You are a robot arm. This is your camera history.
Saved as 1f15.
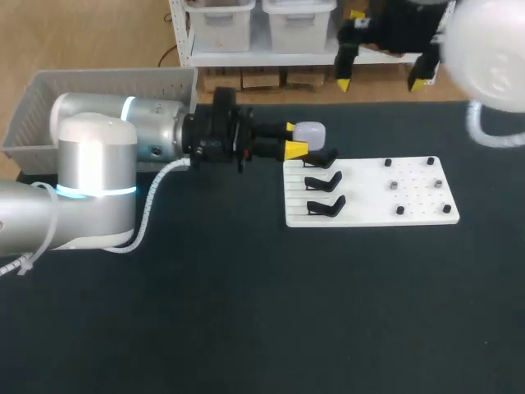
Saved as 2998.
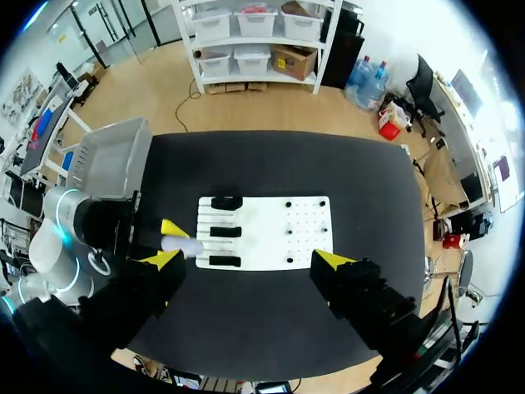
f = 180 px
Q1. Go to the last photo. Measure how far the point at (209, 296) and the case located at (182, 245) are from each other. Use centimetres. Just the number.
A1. 20.6

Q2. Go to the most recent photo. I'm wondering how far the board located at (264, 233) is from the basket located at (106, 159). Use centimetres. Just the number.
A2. 57.5

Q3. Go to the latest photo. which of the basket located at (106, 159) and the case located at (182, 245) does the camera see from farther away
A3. basket

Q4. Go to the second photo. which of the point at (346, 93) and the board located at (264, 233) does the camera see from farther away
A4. point at (346, 93)

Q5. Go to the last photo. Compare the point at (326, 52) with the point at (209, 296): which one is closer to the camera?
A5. point at (209, 296)

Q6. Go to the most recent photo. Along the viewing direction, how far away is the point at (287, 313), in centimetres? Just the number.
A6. 31.9

